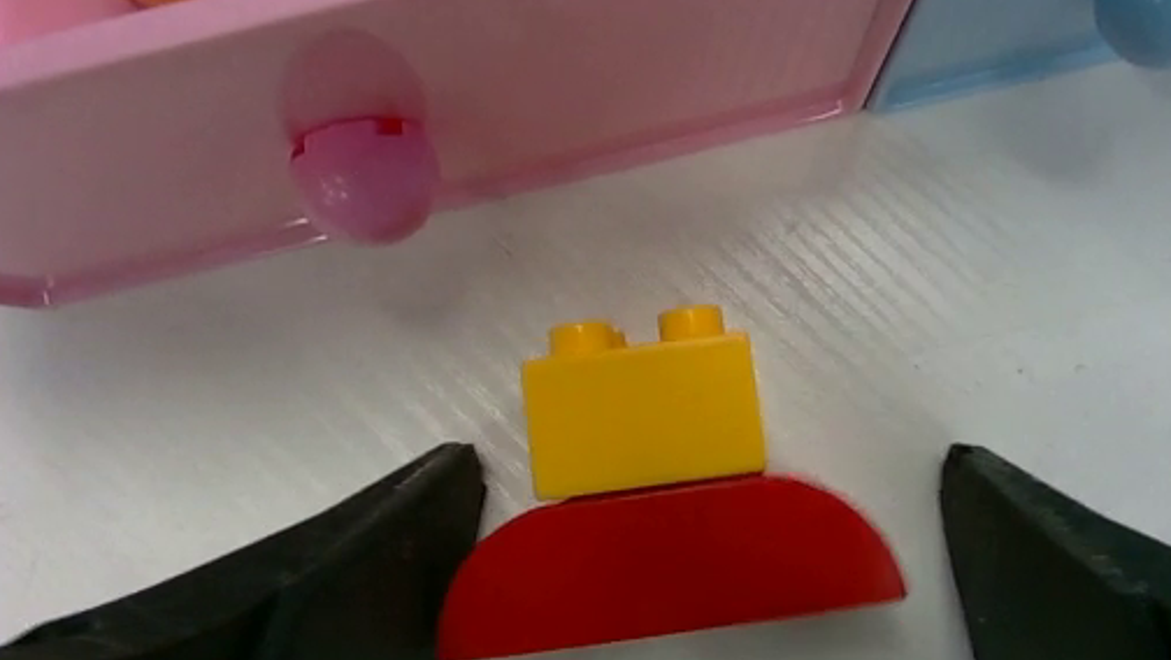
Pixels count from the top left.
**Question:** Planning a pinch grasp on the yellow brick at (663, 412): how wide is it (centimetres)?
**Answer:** 2

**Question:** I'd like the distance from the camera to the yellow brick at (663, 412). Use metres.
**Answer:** 0.12

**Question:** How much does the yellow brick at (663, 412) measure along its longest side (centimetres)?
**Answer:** 3

